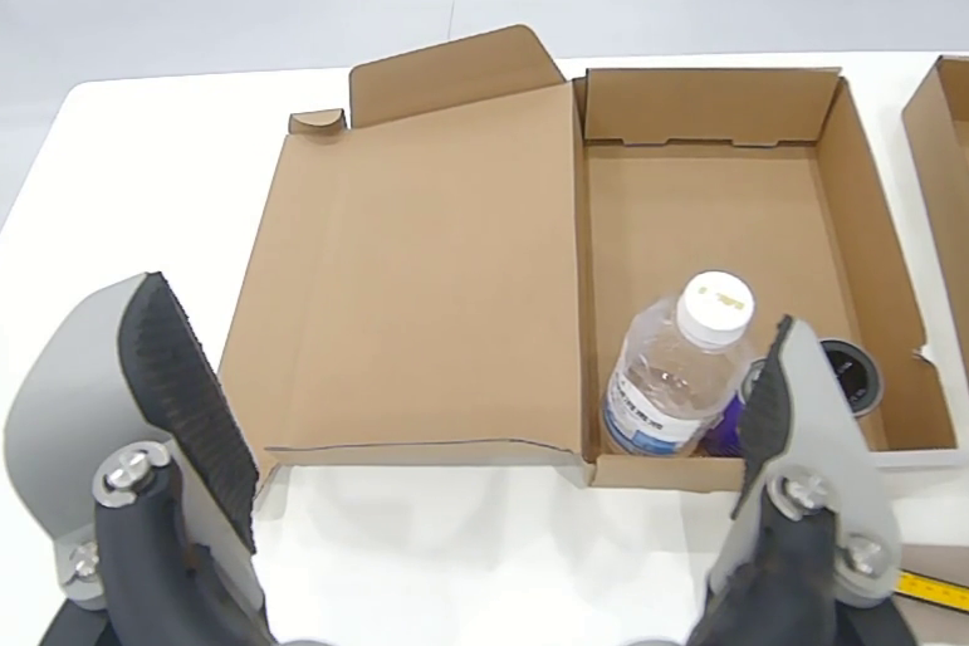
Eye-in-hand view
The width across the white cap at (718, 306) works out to 3 centimeters.
